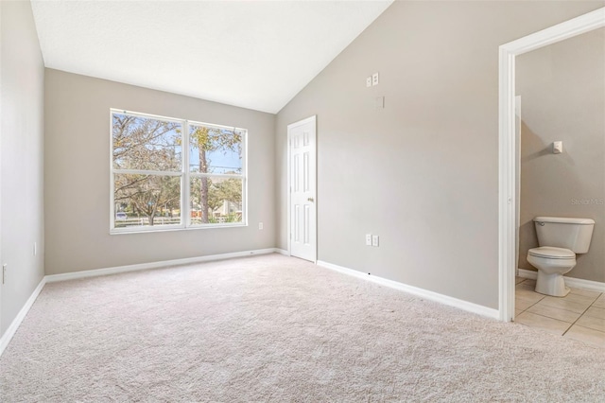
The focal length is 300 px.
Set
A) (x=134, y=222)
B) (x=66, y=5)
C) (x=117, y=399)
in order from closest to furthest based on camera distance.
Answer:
(x=117, y=399)
(x=66, y=5)
(x=134, y=222)

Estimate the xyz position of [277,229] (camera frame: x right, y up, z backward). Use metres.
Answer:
(-0.43, -0.48, -5.05)

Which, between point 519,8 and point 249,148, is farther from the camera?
point 249,148

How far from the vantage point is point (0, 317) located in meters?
1.83

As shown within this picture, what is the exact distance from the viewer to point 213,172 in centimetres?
448

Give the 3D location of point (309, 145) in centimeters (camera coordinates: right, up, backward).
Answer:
(10, 81, -429)

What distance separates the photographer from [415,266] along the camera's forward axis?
290cm

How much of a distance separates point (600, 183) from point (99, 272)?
5.62m

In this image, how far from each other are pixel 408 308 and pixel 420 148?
1.48 m

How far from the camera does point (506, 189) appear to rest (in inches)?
88.1

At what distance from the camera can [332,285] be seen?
3.21 meters

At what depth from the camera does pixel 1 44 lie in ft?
5.99

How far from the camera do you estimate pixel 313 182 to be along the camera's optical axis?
4.19 metres

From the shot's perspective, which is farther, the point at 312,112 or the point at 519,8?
the point at 312,112

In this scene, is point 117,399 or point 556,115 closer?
point 117,399

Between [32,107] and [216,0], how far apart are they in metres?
1.95

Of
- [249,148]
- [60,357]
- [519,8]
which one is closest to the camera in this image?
[60,357]

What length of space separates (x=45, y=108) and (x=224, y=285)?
2.77m

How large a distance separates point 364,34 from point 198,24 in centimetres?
183

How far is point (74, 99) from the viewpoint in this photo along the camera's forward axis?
3.42 metres

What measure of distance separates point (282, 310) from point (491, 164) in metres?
2.06

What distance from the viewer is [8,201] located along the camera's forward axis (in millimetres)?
2006

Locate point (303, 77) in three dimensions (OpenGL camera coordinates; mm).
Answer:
(20, 1739, -4137)
